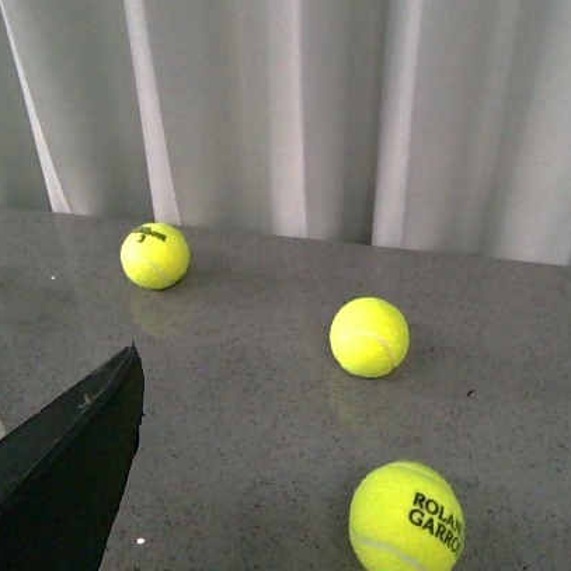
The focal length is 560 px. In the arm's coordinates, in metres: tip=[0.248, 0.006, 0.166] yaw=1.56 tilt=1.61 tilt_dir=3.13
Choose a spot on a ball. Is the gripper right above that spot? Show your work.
Ball: at (407, 521)
Going straight down, the gripper lands: below the image
Error right in the image ≈ 0.037 m
Error up in the image ≈ 0.125 m
Image right, in the arm's axes = (cos(yaw), sin(yaw)) = (cos(1.56), sin(1.56)) = (0.011, 1.000)
Image up, in the arm's axes = (-sin(yaw), cos(yaw)) = (-1.000, 0.011)
Move = error right × image right + error up × image up = 0.037 × (0.011, 1.000) + 0.125 × (-1.000, 0.011) = (-0.125, 0.038) m
Goal = tip + move = (0.248, 0.006) + (-0.125, 0.038) = (0.123, 0.044) m
Length of the move = √((-0.125)² + 0.038²) = 0.131 m
Lined up (within 0.02 m)? 0.131 ≥ 0.02, so no
